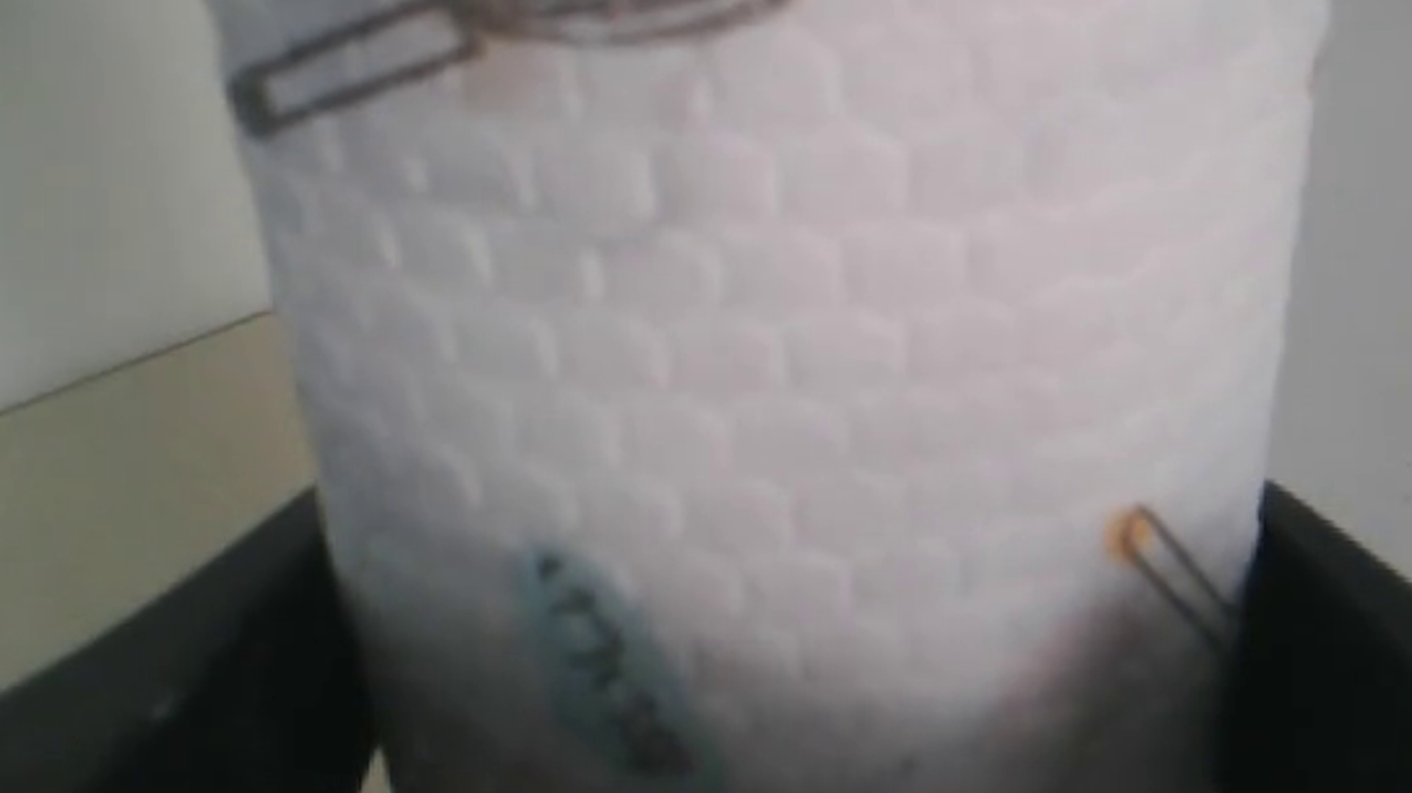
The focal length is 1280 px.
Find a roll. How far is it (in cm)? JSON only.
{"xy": [765, 167], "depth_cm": 6.1}
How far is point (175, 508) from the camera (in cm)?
56.3
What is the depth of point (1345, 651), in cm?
8.2
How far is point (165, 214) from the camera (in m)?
0.632
